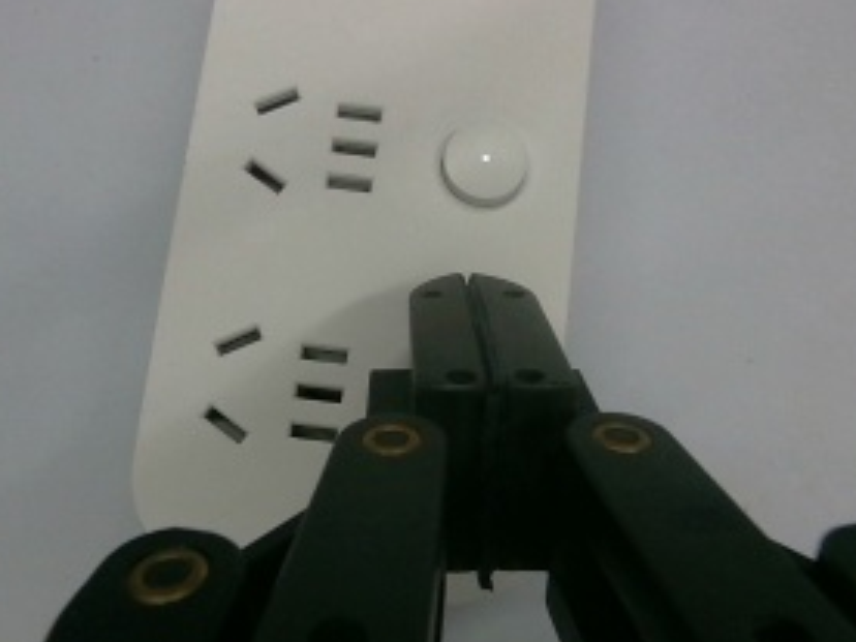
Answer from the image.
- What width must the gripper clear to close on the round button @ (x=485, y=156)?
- 15 mm
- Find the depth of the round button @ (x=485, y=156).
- 116 mm
